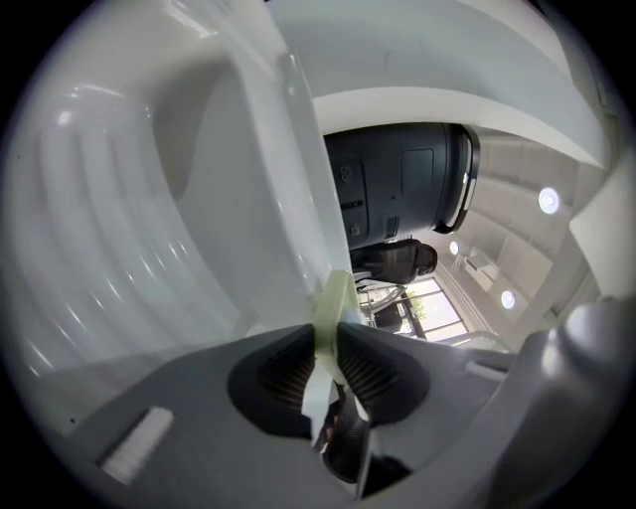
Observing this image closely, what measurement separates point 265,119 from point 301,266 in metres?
0.101

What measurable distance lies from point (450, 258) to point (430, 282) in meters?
1.290

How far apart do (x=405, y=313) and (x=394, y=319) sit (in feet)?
10.502

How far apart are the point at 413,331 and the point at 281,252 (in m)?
5.893

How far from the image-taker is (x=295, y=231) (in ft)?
0.333

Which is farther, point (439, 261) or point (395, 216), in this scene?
point (439, 261)

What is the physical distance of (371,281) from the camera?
1.201 meters

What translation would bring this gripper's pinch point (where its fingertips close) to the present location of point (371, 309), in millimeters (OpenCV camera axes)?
(371, 358, 935)

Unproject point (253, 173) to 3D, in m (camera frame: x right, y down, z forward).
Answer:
(-0.036, -0.044, 0.072)

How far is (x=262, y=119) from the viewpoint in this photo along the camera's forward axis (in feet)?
0.224

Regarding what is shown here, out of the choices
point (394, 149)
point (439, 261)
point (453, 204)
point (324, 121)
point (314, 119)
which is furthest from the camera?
point (439, 261)

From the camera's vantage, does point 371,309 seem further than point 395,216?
Yes

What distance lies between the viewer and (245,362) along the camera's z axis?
0.170 ft

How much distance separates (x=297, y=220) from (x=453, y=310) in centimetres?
659.1

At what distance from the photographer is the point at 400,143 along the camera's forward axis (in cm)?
36.4

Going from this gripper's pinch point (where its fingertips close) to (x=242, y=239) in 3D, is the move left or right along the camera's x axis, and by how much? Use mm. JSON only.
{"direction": "left", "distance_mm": 57}

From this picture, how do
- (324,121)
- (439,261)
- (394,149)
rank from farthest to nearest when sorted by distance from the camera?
(439,261) → (394,149) → (324,121)

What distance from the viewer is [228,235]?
0.282 feet

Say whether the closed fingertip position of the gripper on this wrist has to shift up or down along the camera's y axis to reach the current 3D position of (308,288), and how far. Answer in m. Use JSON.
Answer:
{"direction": "up", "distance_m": 0.025}

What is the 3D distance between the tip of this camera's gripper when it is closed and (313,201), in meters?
0.122

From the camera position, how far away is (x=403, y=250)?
0.946 metres

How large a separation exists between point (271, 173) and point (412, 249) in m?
1.075

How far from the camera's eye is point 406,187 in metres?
0.457

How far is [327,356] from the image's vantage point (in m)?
0.098

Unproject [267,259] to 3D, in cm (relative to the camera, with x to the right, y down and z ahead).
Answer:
(-3.5, 0.4, 9.7)

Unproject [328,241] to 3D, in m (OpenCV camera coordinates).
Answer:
(0.010, -0.016, 0.184)

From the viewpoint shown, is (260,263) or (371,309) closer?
(260,263)
